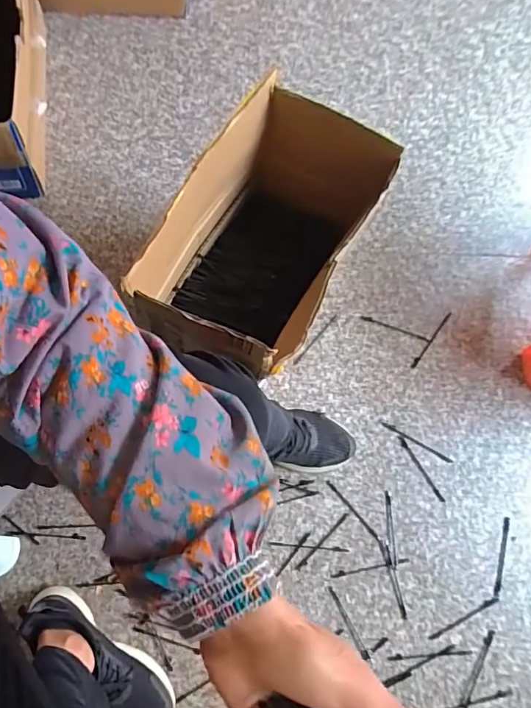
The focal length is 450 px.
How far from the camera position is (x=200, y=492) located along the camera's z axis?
235 mm

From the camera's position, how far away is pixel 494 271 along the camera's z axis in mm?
915

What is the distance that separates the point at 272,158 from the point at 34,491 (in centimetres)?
59.6

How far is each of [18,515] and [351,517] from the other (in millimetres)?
524

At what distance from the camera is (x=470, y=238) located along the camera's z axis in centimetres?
93.5

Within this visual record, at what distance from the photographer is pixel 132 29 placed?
3.011ft

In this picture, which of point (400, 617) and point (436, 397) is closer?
point (400, 617)

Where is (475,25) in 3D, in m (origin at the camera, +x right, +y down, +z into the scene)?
(0.366, -0.607, 1.083)

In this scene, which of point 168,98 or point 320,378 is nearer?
point 320,378

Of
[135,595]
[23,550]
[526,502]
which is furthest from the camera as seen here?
[526,502]

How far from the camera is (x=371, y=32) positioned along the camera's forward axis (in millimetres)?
1038

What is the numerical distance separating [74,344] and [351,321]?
65.4 centimetres

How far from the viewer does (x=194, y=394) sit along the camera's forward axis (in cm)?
25.8

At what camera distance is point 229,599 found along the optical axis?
0.720 ft

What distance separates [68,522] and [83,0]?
96.0cm

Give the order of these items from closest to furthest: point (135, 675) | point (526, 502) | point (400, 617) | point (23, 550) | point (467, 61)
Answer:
point (135, 675) → point (23, 550) → point (400, 617) → point (526, 502) → point (467, 61)

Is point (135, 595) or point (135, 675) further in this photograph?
point (135, 675)

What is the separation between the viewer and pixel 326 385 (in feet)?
2.596

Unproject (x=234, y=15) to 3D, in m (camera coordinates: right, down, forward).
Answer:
(-0.084, -0.640, 0.987)

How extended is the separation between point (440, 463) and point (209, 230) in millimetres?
508

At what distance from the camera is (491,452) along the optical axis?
0.802 m

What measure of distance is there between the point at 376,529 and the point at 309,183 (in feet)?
1.679

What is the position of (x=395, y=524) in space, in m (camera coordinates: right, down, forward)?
(0.187, 0.273, 0.737)
